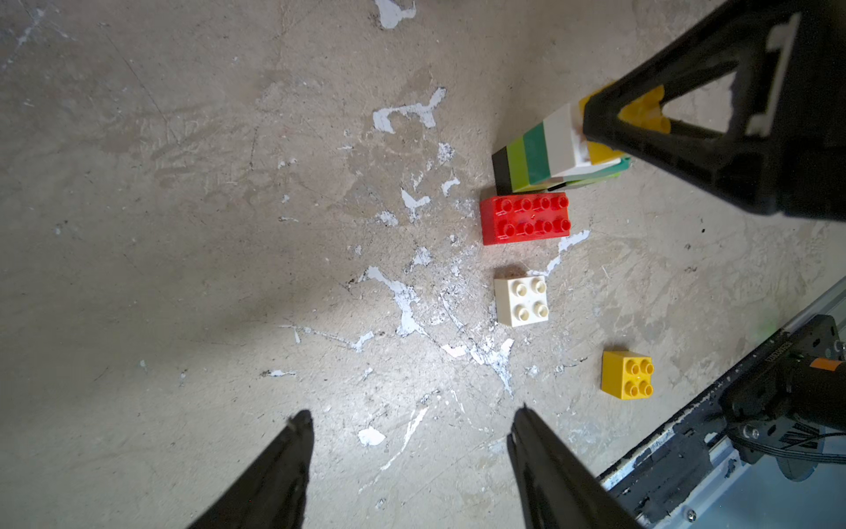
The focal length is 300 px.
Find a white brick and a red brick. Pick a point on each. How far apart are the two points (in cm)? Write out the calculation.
White brick: at (521, 300), depth ≈ 21.2 cm
Red brick: at (525, 219), depth ≈ 21.5 cm
Offset in the image plane ≈ 5.5 cm
Depth offset = 21.5 − 21.2 = 0.3 cm
Distance = √(offset in the image plane² + depth offset²) = √(5.5² + 0.3²) = 5.5 cm
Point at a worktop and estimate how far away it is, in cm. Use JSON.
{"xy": [183, 230], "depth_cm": 16.9}
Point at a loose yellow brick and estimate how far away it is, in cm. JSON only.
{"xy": [626, 375], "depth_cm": 23.9}
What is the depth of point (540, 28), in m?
0.246
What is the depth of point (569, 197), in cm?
25.1
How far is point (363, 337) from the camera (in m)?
0.198
